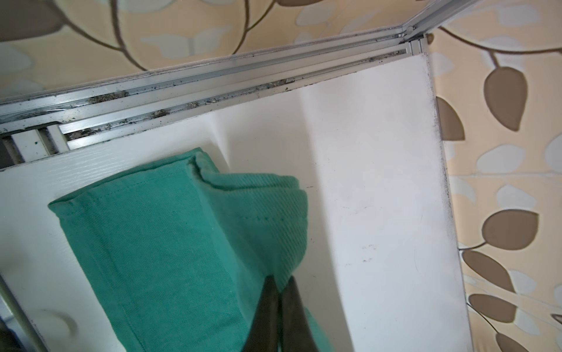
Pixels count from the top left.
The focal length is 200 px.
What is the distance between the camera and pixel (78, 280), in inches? 9
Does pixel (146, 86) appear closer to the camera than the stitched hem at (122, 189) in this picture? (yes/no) No.
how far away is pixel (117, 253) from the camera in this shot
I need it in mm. 231
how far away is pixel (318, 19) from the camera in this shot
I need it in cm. 29
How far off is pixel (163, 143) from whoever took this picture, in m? 0.24
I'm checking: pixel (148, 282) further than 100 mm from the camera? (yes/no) Yes.
